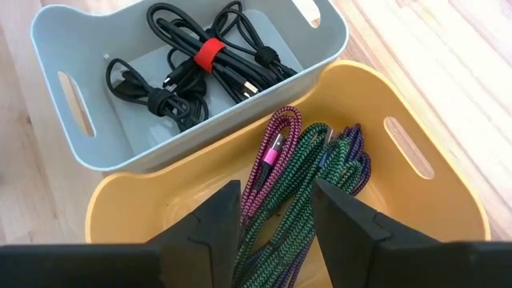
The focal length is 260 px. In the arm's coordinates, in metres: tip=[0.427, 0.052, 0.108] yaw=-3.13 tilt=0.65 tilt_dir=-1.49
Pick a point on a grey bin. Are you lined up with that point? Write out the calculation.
Grey bin: pixel (56, 33)
Where the gripper would land if lowered straight down: (275, 203)
Gap right in the image ≈ -0.160 m
Gap up in the image ≈ 0.120 m
Image right, in the arm's axes = (cos(yaw), sin(yaw)) = (cos(-3.13), sin(-3.13)) = (-1.000, -0.012)
Image up, in the arm's axes = (-sin(yaw), cos(yaw)) = (0.012, -1.000)
Move = gap right * image right + gap up * image up = -0.160 * (-1.000, -0.012) + 0.120 * (0.012, -1.000) = (0.161, -0.118) m
New position = tip + move = (0.427, 0.052) + (0.161, -0.118) = (0.588, -0.066) m
Distance to move = sqrt(0.161^2 + (-0.118)^2) = 0.200 m
Lined up (within 0.02 m)? 0.200 >= 0.02, so no
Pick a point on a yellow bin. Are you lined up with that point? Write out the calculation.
Yellow bin: pixel (448, 201)
Where the gripper would land if lowered straight down: (275, 203)
Gap right in the image ≈ 0.104 m
Gap up in the image ≈ -0.001 m
Image right, in the arm's axes = (cos(yaw), sin(yaw)) = (cos(-3.13), sin(-3.13)) = (-1.000, -0.012)
Image up, in the arm's axes = (-sin(yaw), cos(yaw)) = (0.012, -1.000)
Move = gap right * image right + gap up * image up = 0.104 * (-1.000, -0.012) + (-0.001) * (0.012, -1.000) = (-0.104, 0.000) m
New position = tip + move = (0.427, 0.052) + (-0.104, 0.000) = (0.323, 0.052) m
Distance to move = sqrt((-0.104)^2 + 0.000^2) = 0.104 m
Lined up (within 0.02 m)? 0.104 >= 0.02, so no
